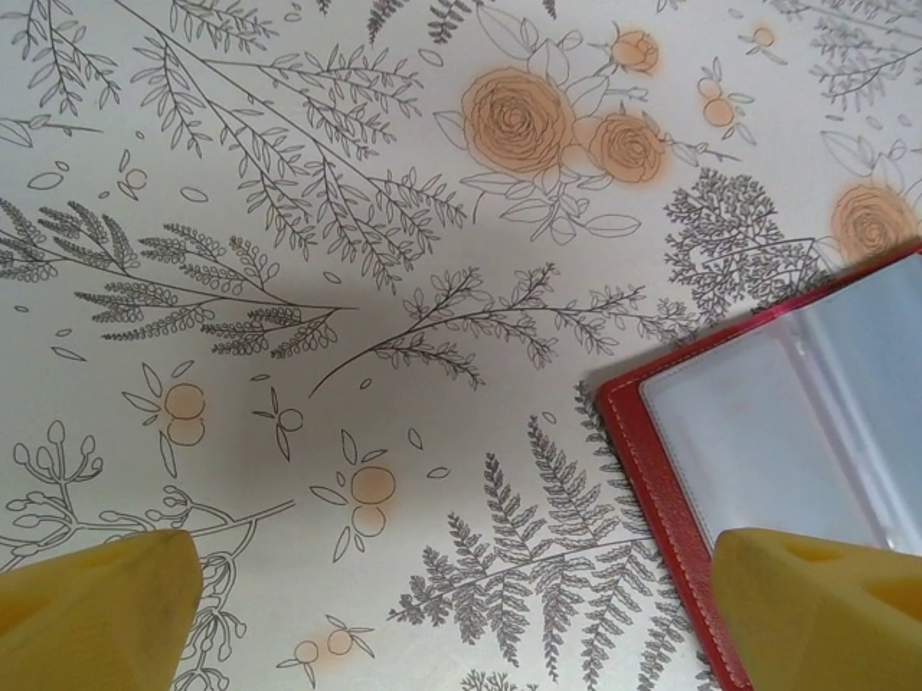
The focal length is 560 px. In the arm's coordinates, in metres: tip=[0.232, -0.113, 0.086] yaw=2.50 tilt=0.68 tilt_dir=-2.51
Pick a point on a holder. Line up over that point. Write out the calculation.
Holder: pixel (778, 418)
Going straight down, the gripper lands at: (416, 510)
Error right in the image ≈ 0.126 m
Error up in the image ≈ 0.027 m
Image right, in the arm's axes = (cos(yaw), sin(yaw)) = (cos(2.50), sin(2.50)) = (-0.801, 0.598)
Image up, in the arm's axes = (-sin(yaw), cos(yaw)) = (-0.598, -0.801)
Move = error right × image right + error up × image up = 0.126 × (-0.801, 0.598) + 0.027 × (-0.598, -0.801) = (-0.117, 0.054) m
Target = tip + move = (0.232, -0.113) + (-0.117, 0.054) = (0.115, -0.059) m
Length of the move = √((-0.117)² + 0.054²) = 0.129 m
Lined up before moving (within 0.02 m)? 0.129 ≥ 0.02, so no
